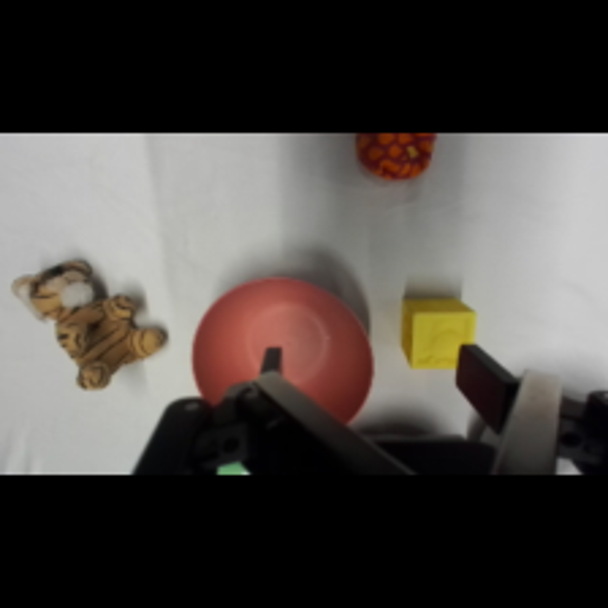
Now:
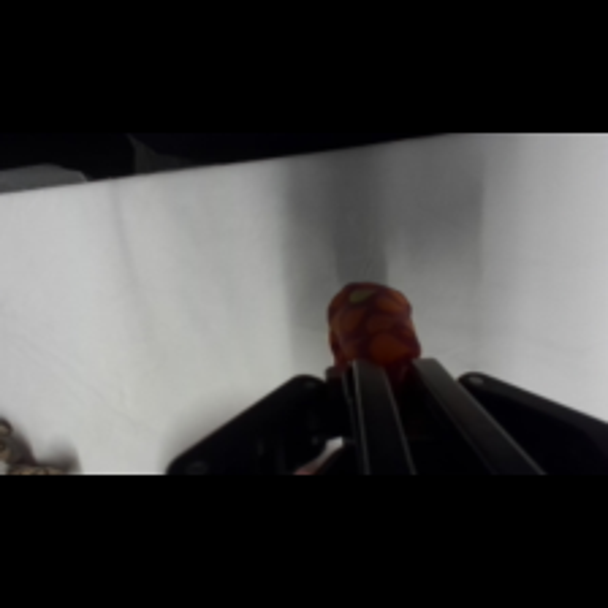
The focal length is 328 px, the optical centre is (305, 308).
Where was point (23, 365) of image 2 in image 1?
[104, 213]
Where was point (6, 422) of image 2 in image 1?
[88, 264]
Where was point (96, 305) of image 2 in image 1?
[168, 161]
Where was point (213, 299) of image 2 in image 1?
[263, 157]
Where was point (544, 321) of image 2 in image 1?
[520, 179]
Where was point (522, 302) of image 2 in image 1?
[505, 163]
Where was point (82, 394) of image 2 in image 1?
[152, 240]
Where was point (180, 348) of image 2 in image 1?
[234, 200]
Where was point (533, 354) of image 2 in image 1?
[510, 207]
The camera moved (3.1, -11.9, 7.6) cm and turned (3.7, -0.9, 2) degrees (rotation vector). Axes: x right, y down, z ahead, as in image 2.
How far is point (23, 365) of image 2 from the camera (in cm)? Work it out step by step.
Match in image 1: (104, 213)
Lens distortion: small
Without the rotation = (104, 213) rotated by (-3.7, 0.9, -2) degrees = (111, 243)
Shift in y = 243 - 365 = -122 px
Pixels from centre = 243 - 308 = -65 px
Depth = (focal length * move down - pixels from centre * move ahead) / shift = (328 * (-11.9) - (-65) * 7.6) / (-122) = (-3903.2 - (-494)) / (-122) = -3409.2 / (-122) = 27.9 cm
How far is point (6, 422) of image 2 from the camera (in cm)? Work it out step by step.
Match in image 1: (88, 264)
Lens distortion: small
Without the rotation = (88, 264) rotated by (-3.7, 0.9, -2) degrees = (96, 293)
Shift in y = 293 - 422 = -129 px
Pixels from centre = 293 - 308 = -15 px
Depth = (focal length * move down - pixels from centre * move ahead) / shift = (328 * (-11.9) - (-15) * 7.6) / (-129) = (-3903.2 - (-114)) / (-129) = -3789.2 / (-129) = 29.4 cm
